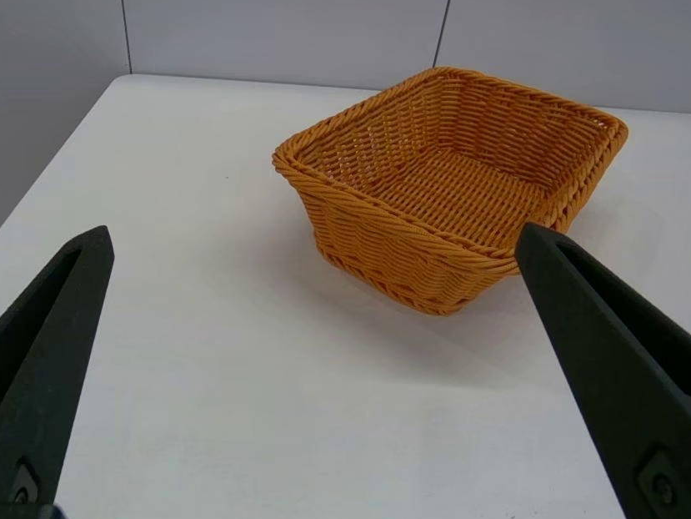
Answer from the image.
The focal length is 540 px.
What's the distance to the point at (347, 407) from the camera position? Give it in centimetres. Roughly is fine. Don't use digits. Thirty-three centimetres
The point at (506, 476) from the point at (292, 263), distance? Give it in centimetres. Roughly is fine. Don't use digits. Twenty-one centimetres
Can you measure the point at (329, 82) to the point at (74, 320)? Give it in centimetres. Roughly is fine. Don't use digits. Sixty-seven centimetres
